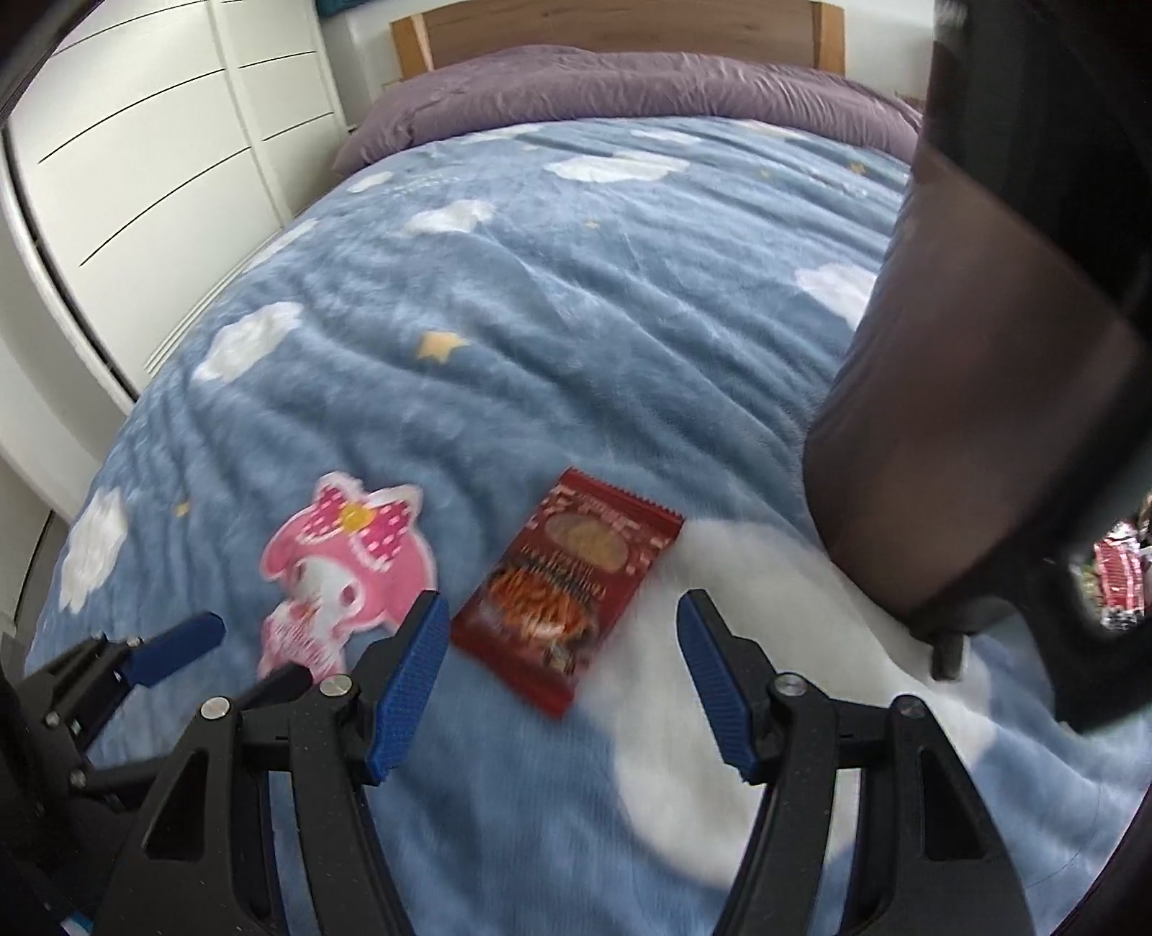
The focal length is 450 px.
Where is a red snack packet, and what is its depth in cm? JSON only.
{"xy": [569, 590], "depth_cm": 15.9}
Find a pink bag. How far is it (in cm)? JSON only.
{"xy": [345, 569], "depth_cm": 17.7}
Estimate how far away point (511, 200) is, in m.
0.406
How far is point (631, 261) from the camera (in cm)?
29.2
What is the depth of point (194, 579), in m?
0.192
